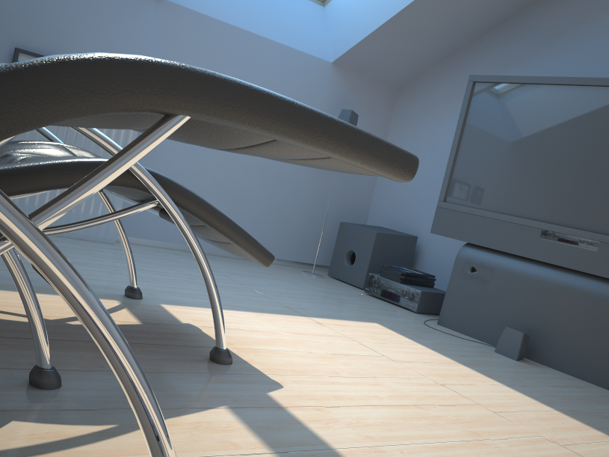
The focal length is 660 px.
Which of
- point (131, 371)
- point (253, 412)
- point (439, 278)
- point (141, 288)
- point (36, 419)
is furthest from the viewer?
point (439, 278)

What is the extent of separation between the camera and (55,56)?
763mm

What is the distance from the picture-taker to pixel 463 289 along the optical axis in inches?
146

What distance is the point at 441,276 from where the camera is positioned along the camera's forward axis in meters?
4.58

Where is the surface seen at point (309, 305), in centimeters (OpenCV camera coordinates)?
(3, 40, 344)

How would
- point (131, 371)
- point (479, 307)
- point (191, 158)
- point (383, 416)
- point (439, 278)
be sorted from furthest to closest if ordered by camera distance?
point (439, 278) > point (191, 158) > point (479, 307) > point (383, 416) > point (131, 371)

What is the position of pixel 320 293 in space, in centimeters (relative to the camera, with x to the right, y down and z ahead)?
(9, 39, 393)

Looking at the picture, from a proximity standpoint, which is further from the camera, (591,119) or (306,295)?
(306,295)

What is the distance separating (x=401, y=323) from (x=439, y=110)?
1.92 m

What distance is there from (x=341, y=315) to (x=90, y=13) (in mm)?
2221

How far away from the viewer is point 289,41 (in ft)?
15.1

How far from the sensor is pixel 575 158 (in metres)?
3.39

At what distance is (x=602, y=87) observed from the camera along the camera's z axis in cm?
334

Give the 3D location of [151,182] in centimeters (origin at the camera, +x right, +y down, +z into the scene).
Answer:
(-42, -13, 182)

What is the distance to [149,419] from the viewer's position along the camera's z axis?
847mm

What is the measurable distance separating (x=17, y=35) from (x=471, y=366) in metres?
2.90

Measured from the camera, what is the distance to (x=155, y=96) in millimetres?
824

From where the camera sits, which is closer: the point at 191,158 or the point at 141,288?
the point at 141,288

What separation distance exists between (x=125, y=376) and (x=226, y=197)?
146 inches

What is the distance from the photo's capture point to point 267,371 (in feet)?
6.83

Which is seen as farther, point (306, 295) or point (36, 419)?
point (306, 295)

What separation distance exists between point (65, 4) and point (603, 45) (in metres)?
3.07

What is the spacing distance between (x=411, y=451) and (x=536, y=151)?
232 centimetres
